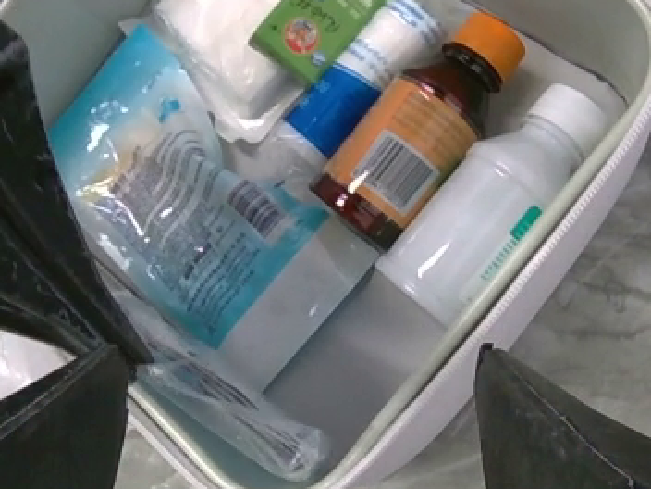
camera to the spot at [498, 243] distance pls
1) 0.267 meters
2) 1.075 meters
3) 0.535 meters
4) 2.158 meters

1

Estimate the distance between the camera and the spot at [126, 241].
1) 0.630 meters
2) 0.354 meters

2

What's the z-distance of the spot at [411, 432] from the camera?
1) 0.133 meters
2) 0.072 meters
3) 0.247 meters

3

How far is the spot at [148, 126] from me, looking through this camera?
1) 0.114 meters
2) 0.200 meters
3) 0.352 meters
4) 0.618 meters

3

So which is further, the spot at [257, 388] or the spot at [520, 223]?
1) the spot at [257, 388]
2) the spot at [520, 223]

1

